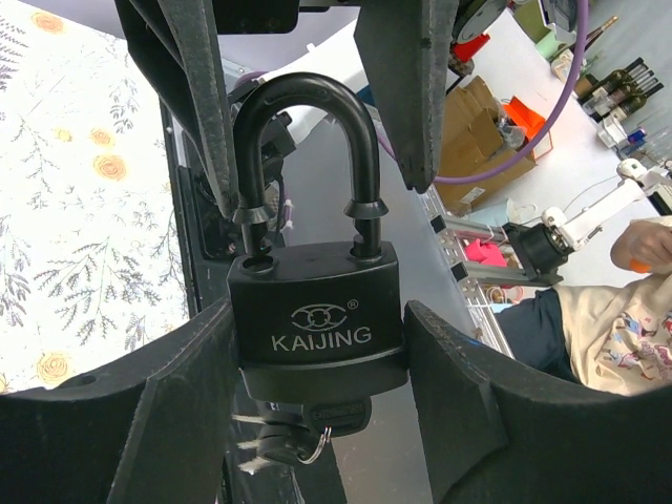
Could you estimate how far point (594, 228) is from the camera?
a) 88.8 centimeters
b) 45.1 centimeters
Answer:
a)
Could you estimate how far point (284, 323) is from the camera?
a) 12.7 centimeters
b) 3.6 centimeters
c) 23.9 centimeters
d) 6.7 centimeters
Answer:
a)
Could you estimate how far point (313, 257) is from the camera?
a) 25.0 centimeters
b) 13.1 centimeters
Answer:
b)
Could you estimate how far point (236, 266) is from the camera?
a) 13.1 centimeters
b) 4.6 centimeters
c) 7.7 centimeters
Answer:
a)
